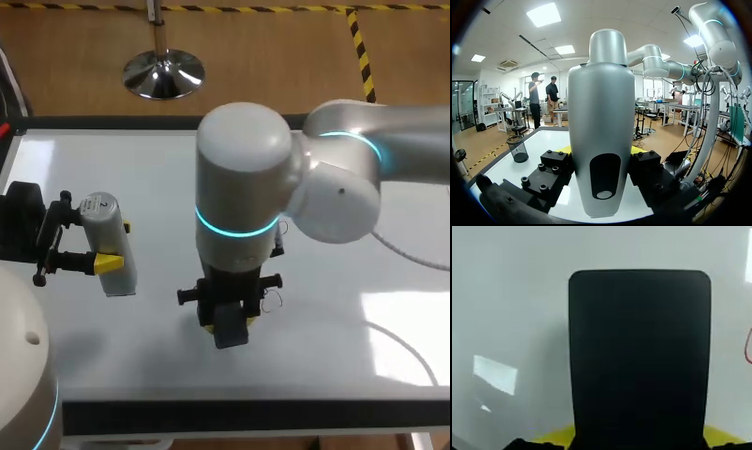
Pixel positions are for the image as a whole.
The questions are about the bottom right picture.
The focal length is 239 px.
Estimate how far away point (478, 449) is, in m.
0.161
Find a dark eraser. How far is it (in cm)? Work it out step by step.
Pixel: (640, 388)
Endpoints: (572, 401), (706, 401)
Apparent span = 706 - 572 = 134 px
Real span ~ 4.9 cm
Depth = focal length * real span / apparent span = 239 * 4.9 / 134 = 8.7 cm
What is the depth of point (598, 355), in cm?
8.1
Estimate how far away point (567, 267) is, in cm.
15.2
